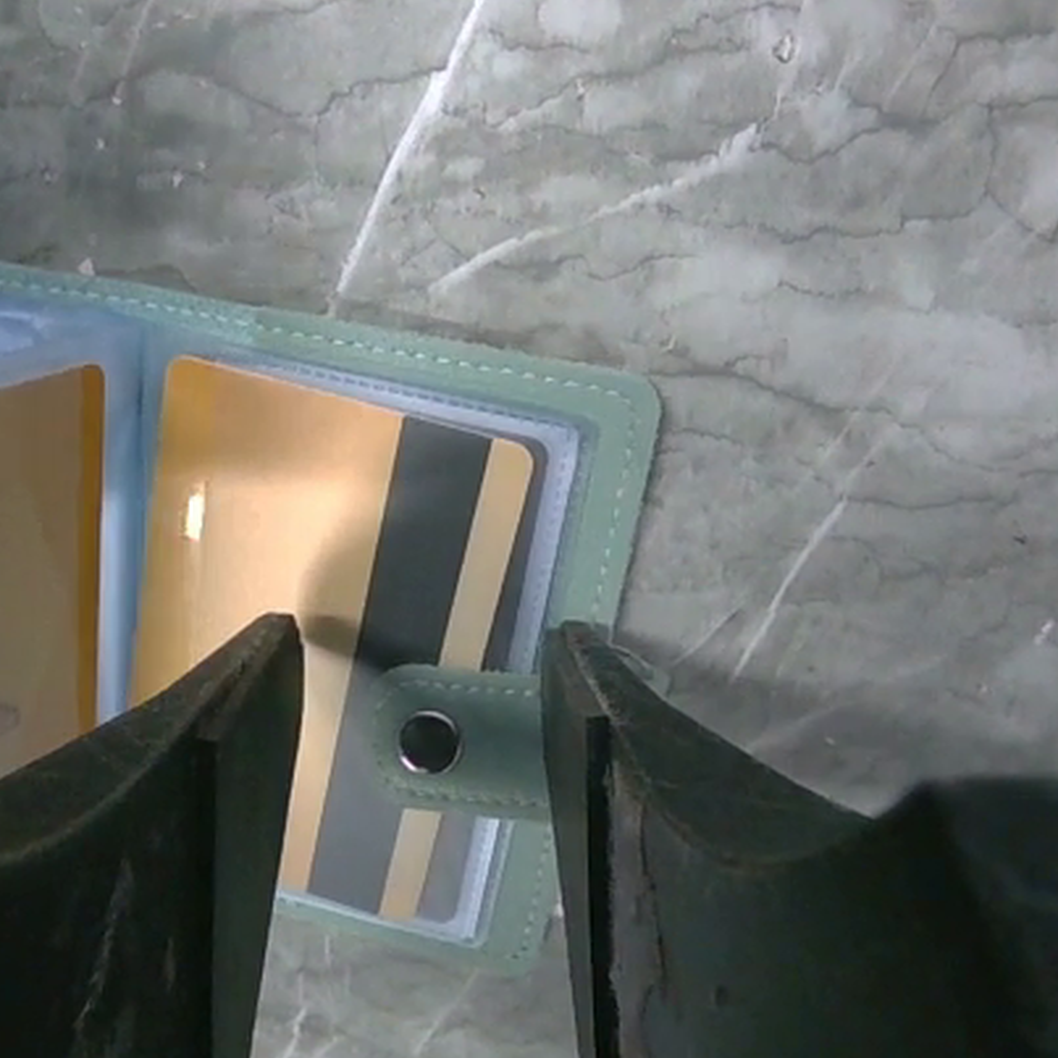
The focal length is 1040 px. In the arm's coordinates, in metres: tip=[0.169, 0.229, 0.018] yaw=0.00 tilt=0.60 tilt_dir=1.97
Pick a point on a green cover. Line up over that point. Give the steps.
Green cover: at (613, 405)
Spot straight below the gripper: (456, 606)
Offset right in the picture: about 0.022 m
Offset up in the picture: about 0.033 m
Picture right, in the arm's axes = (cos(yaw), sin(yaw)) = (cos(0.00), sin(0.00)) = (1.000, 0.000)
Picture up, in the arm's axes = (-sin(yaw), cos(yaw)) = (0.000, 1.000)
Move = offset right * picture right + offset up * picture up = 0.022 * (1.000, 0.000) + 0.033 * (0.000, 1.000) = (0.022, 0.033) m
Goal = tip + move = (0.169, 0.229) + (0.022, 0.033) = (0.191, 0.262) m
Distance to move = sqrt(0.022^2 + 0.033^2) = 0.040 m
Lined up already (within 0.02 m)? 0.040 >= 0.02, so no
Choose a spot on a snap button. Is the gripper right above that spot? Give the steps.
Snap button: at (431, 744)
Spot straight below the gripper: (456, 606)
Offset right in the picture: about -0.004 m
Offset up in the picture: about -0.024 m
Picture right, in the arm's axes = (cos(yaw), sin(yaw)) = (cos(0.00), sin(0.00)) = (1.000, 0.000)
Picture up, in the arm's axes = (-sin(yaw), cos(yaw)) = (0.000, 1.000)
Move = offset right * picture right + offset up * picture up = -0.004 * (1.000, 0.000) + (-0.024) * (0.000, 1.000) = (-0.004, -0.024) m
Goal = tip + move = (0.169, 0.229) + (-0.004, -0.024) = (0.165, 0.205) m
Distance to move = sqrt((-0.004)^2 + (-0.024)^2) = 0.024 m
Lined up (within 0.02 m)? 0.024 >= 0.02, so no
